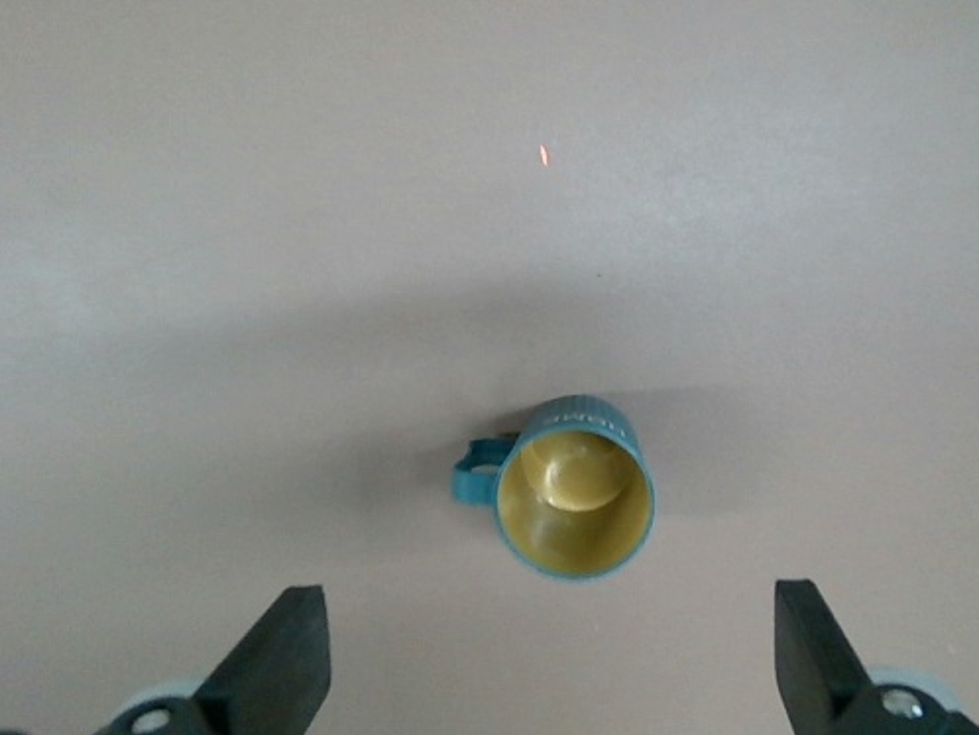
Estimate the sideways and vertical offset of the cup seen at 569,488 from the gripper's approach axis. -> left 0.3 in and down 3.1 in
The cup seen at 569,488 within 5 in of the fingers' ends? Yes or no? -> no
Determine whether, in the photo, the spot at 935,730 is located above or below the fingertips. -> below
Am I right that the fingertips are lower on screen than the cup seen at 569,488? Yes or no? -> yes
